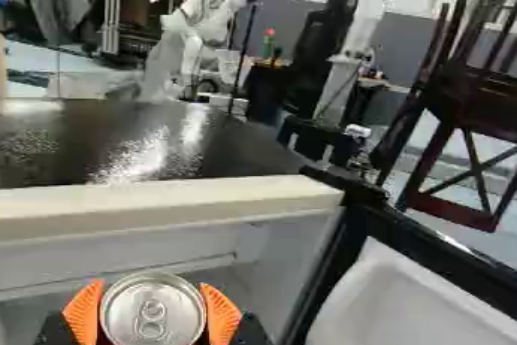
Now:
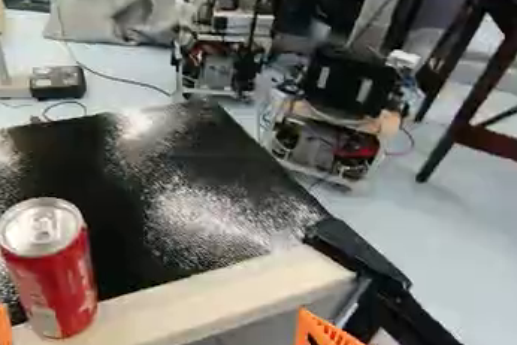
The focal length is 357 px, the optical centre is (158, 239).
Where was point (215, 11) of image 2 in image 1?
[199, 92]
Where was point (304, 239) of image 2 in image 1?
[300, 171]
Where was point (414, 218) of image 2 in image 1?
hidden
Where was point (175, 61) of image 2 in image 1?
hidden
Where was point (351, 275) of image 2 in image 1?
[341, 194]
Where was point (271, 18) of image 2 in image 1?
[245, 101]
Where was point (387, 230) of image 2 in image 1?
hidden
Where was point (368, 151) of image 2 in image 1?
hidden
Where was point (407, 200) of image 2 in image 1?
hidden
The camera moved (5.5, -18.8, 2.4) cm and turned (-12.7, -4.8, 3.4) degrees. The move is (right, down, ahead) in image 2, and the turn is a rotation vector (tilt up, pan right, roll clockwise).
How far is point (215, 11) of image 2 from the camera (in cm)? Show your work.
Same point in image 1: (199, 92)
Lens distortion: small
With the camera's turn undone = (199, 92) rotated by (12.7, 4.8, -3.4) degrees = (225, -18)
Disparity in y = -18 − 11 = -29 px
Pixels from centre = -18 − 239 = -257 px
Depth = (focal length × move down − pixels from centre × move ahead) / disparity = (357 × (-18.8) − (-257) × 2.4) / (-29) = (-6711.6 − (-616.8)) / (-29) = -6094.8 / (-29) = 210.2 cm
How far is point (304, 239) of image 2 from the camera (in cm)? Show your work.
Same point in image 1: (300, 171)
Lens distortion: small
With the camera's turn undone = (300, 171) rotated by (12.7, 4.8, -3.4) degrees = (341, 69)
Disparity in y = 69 − 239 = -170 px
Pixels from centre = 69 − 239 = -170 px
Depth = (focal length × move down − pixels from centre × move ahead) / disparity = (357 × (-18.8) − (-170) × 2.4) / (-170) = (-6711.6 − (-408)) / (-170) = -6303.6 / (-170) = 37.1 cm
